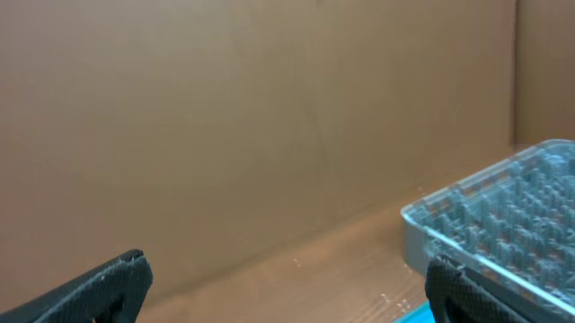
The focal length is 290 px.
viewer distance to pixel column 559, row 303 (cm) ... 33.9
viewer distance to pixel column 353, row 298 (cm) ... 53.5
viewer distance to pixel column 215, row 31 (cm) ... 55.2
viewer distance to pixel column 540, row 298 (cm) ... 35.3
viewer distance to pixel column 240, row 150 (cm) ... 62.7
